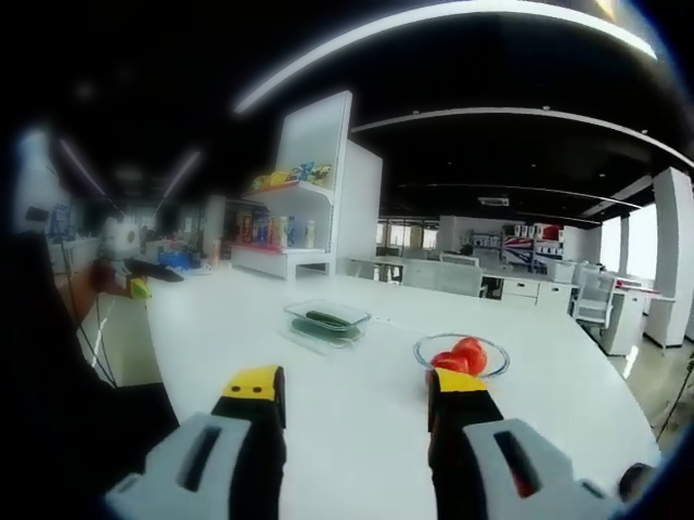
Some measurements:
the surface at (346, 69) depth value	6.3 feet
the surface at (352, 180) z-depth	11.2 feet
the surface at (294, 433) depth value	0.8 feet
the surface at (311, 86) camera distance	7.3 feet
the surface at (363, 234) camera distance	12.3 feet
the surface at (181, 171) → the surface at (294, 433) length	21.0 feet
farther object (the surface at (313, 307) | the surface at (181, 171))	the surface at (181, 171)
